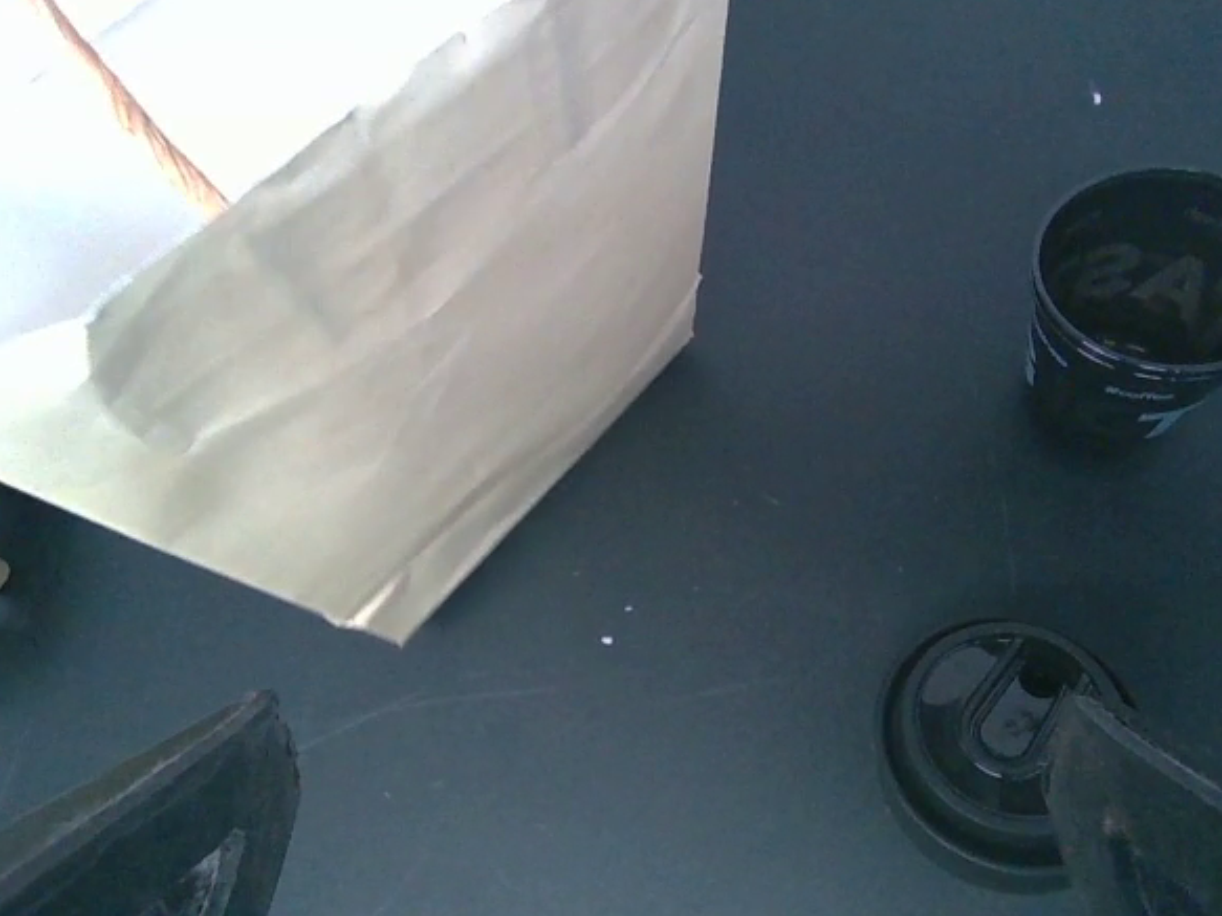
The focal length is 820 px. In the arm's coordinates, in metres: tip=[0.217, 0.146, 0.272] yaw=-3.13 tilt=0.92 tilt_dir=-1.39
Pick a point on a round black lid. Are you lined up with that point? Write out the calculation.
Round black lid: at (992, 745)
Spot straight below the gripper: (805, 818)
Error right in the image ≈ 0.066 m
Error up in the image ≈ 0.020 m
Image right, in the arm's axes = (cos(yaw), sin(yaw)) = (cos(-3.13), sin(-3.13)) = (-1.000, -0.012)
Image up, in the arm's axes = (-sin(yaw), cos(yaw)) = (0.012, -1.000)
Move = error right * image right + error up * image up = 0.066 * (-1.000, -0.012) + 0.020 * (0.012, -1.000) = (-0.066, -0.021) m
Goal = tip + move = (0.217, 0.146) + (-0.066, -0.021) = (0.151, 0.125) m
Length of the move = sqrt((-0.066)^2 + (-0.021)^2) = 0.069 m
Lined up (within 0.02 m)? 0.069 >= 0.02, so no
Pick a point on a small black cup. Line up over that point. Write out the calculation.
Small black cup: at (1170, 298)
Spot straight below the gripper: (805, 818)
Error right in the image ≈ 0.169 m
Error up in the image ≈ 0.199 m
Image right, in the arm's axes = (cos(yaw), sin(yaw)) = (cos(-3.13), sin(-3.13)) = (-1.000, -0.012)
Image up, in the arm's axes = (-sin(yaw), cos(yaw)) = (0.012, -1.000)
Move = error right * image right + error up * image up = 0.169 * (-1.000, -0.012) + 0.199 * (0.012, -1.000) = (-0.167, -0.201) m
Goal = tip + move = (0.217, 0.146) + (-0.167, -0.201) = (0.050, -0.055) m
Length of the move = sqrt((-0.167)^2 + (-0.201)^2) = 0.261 m
Lined up to begin with (within 0.02 m)? 0.261 >= 0.02, so no
